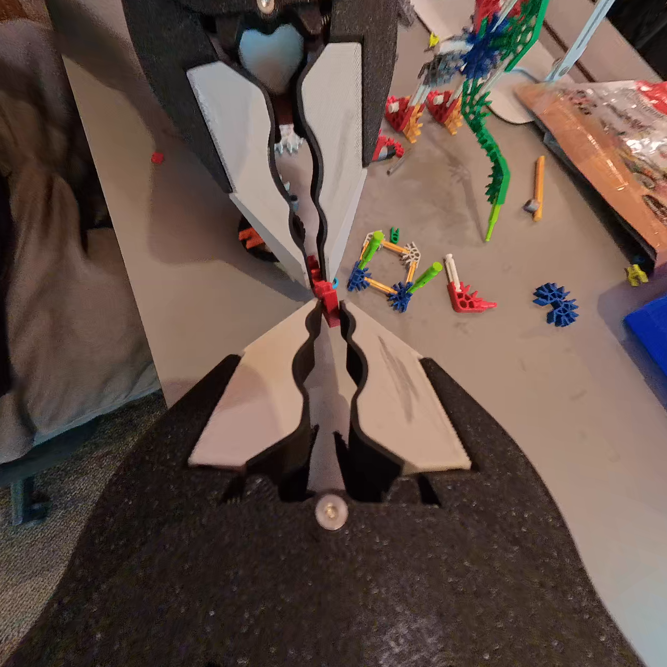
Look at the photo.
The distance from the camera to the spot at pixel (x=324, y=471) comes out to 15.8 cm.
Measured in 3D, the distance from the spot at pixel (x=533, y=195) to the spot at pixel (x=390, y=78) is 24.2 cm.
In camera coordinates, the spot at pixel (x=375, y=337) has a depth of 10.6 cm.
The distance between the lens and the spot at pixel (x=645, y=370) is 23.4 cm.
